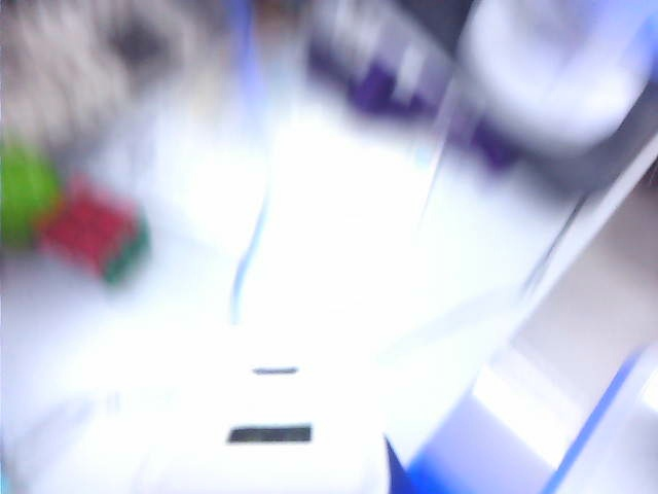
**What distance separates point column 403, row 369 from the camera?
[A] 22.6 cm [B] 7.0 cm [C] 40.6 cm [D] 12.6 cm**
C

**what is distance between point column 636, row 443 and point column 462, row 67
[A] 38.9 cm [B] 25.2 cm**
A

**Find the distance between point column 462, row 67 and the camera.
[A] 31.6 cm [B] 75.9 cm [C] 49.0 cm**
C

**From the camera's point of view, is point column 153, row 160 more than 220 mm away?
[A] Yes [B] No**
A

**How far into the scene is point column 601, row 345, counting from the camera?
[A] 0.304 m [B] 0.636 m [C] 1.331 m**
C

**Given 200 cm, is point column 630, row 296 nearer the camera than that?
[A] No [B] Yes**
B

